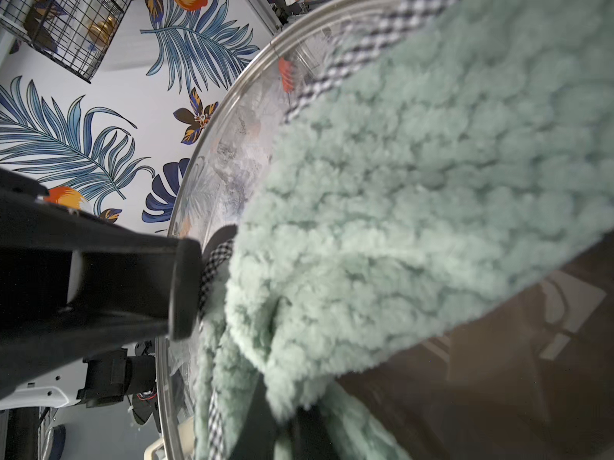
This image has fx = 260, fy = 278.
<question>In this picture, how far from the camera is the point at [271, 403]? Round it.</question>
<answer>3 in.</answer>
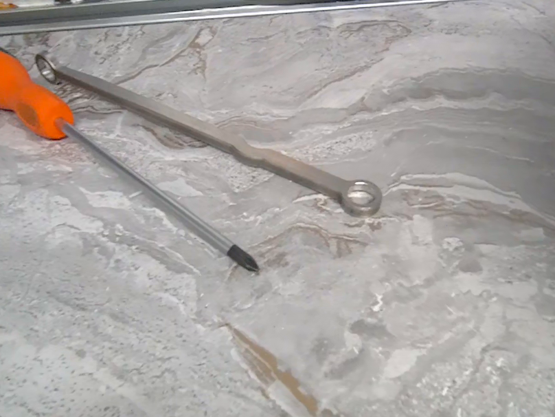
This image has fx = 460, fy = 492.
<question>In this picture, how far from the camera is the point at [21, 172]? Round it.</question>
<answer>10 in.</answer>
